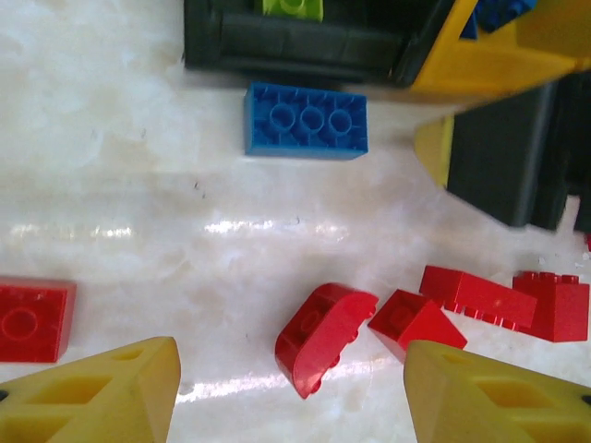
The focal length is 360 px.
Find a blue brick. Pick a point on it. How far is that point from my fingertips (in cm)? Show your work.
Where the fingertips would meet: pixel (292, 357), depth ~ 9.4 cm
Blue brick: pixel (292, 122), depth ~ 18.4 cm
Forward = object depth - fingertip depth = 18.4 - 9.4 = 9.0 cm
Right of the fingertips ~ 0.1 cm
Down from the fingertips ~ -8.6 cm
Straight-line distance = sqrt(forward**2 + right**2 + down**2) = sqrt(9.0**2 + 0.1**2 + (-8.6)**2) = 12.4 cm
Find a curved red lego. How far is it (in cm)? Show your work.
Location: (327, 322)
Edge pixels: (287, 377), (352, 288)
Size in pixels = sqrt((352 - 287)**2 + (377 - 288)**2) = 110 px
True size ~ 5.5 cm
Distance from the camera = focal length * true size / size in pixels = 360 * 5.5 / 110 = 18.0 cm
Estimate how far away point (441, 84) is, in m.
0.192
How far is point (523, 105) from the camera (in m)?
0.138
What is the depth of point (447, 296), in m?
0.212
